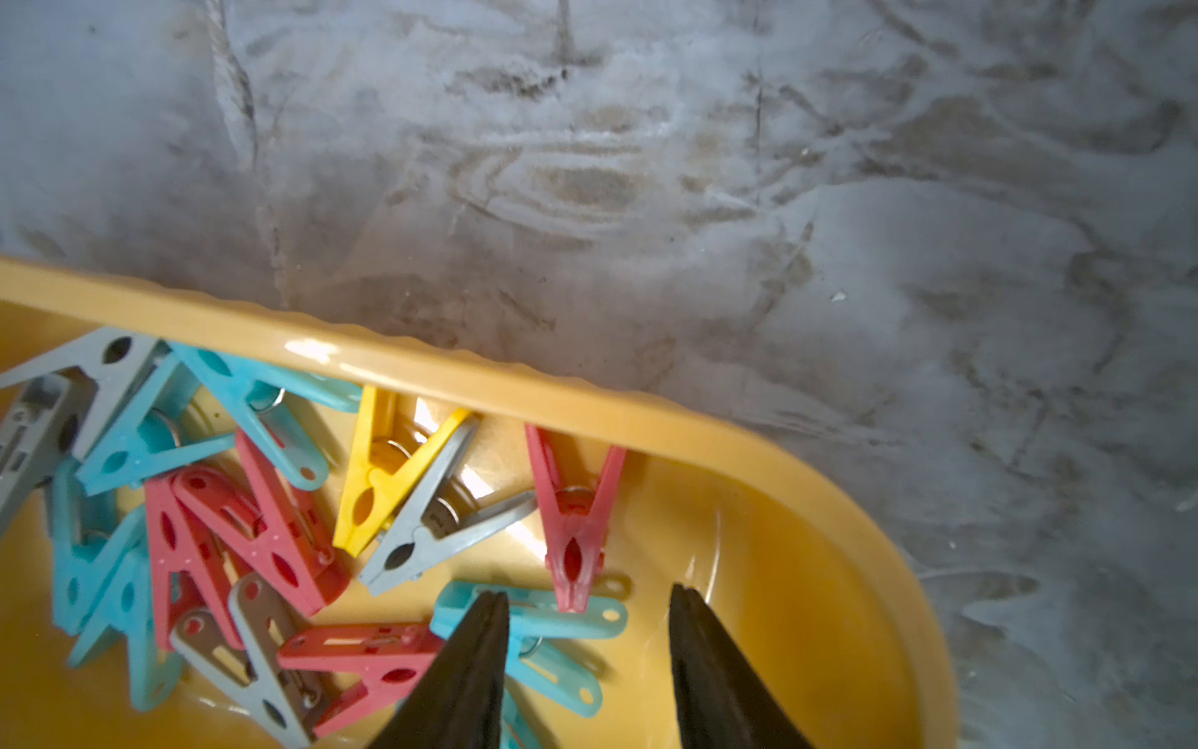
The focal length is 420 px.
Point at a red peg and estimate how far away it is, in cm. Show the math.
Location: (268, 523)
Edge pixels: (214, 469), (343, 590)
Size in pixels = √((343 - 214)² + (590 - 469)²) = 177 px
True size ≈ 5.3 cm
Distance from the camera = focal length · true size / size in pixels = 420 · 5.3 / 177 = 12.6 cm
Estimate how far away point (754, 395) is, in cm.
12.0
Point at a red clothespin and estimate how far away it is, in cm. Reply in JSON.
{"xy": [389, 653], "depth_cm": 12.7}
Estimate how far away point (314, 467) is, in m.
0.122
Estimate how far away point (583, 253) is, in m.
0.118
